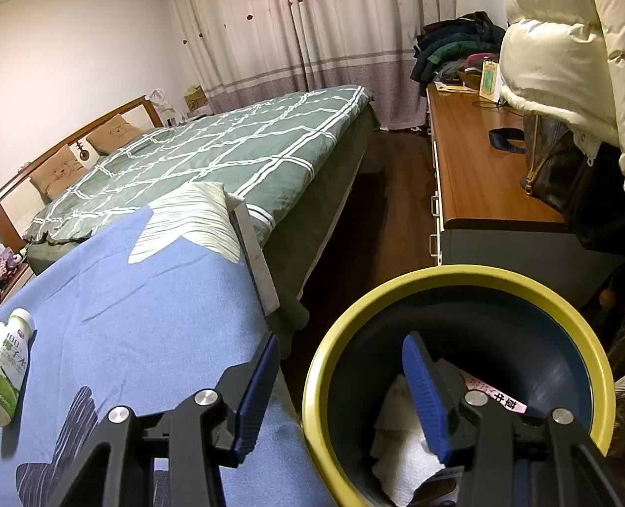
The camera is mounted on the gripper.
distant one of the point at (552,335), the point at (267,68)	the point at (267,68)
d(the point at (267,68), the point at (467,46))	187 centimetres
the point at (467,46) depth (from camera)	143 centimetres
